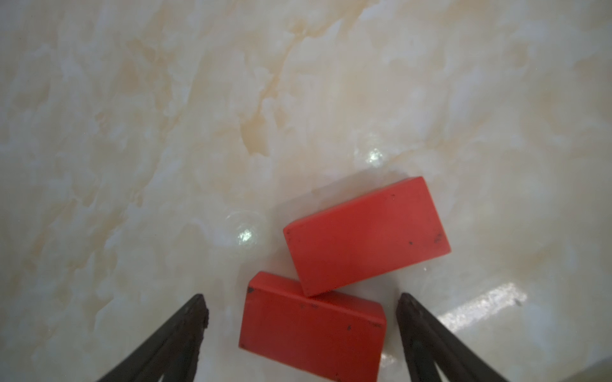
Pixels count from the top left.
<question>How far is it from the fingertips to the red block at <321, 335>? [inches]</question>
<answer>0.5</answer>
